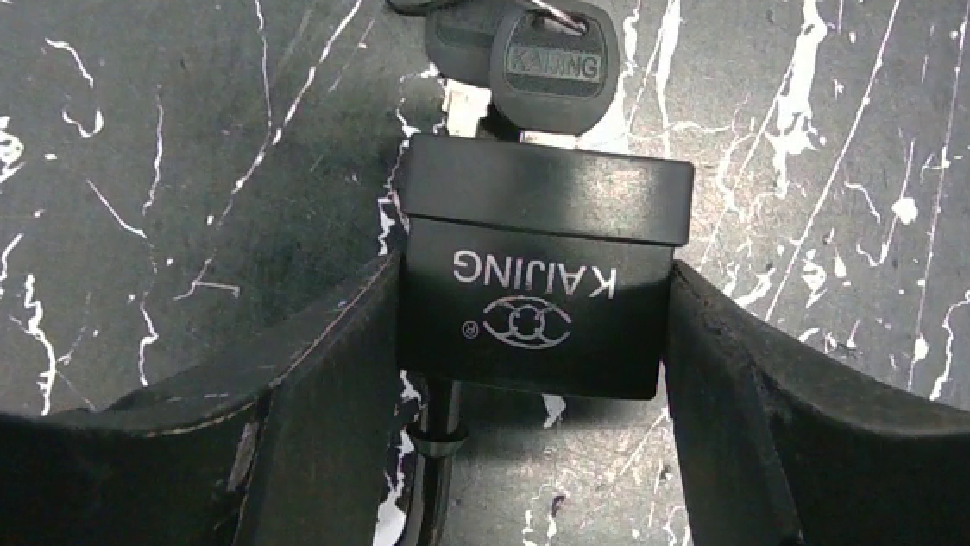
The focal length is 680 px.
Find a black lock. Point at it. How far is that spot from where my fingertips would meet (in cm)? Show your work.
Where the fingertips would meet: pixel (531, 272), depth ≈ 14.9 cm
Black lock: pixel (542, 246), depth ≈ 13.1 cm
Forward = object depth - fingertip depth = 13.1 - 14.9 = -1.8 cm
Right of the fingertips ≈ 0.2 cm
Down from the fingertips ≈ -0.7 cm
Straight-line distance = √(forward² + right² + down²) = √((-1.8)² + 0.2² + (-0.7)²) = 1.9 cm
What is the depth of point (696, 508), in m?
0.106
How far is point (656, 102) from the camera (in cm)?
16.5
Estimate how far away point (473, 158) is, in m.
0.130
